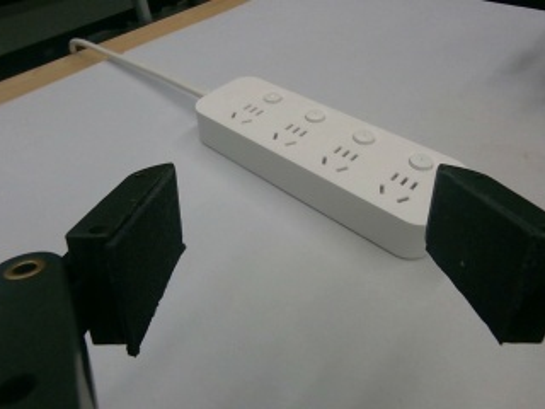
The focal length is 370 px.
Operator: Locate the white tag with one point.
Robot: White tag not visible.
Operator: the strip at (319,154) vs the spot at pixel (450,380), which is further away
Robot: The strip at (319,154).
